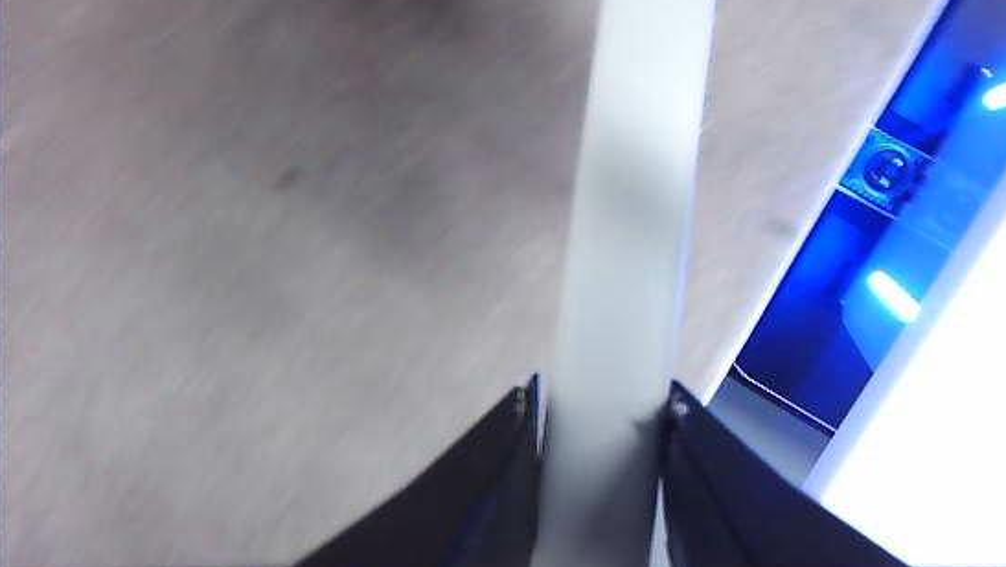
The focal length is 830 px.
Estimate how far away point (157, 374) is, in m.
0.284
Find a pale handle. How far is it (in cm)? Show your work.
Position in the image: (640, 166)
Endpoints: (568, 233), (688, 246)
Size in the image = sqrt((688 - 568)**2 + (246 - 233)**2) = 121 px
Actual size ~ 1.7 cm
Distance from the camera = focal length * actual size / size in the image = 830 * 1.7 / 121 = 11.7 cm
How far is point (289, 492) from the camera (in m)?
0.285
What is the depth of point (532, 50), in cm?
26.0
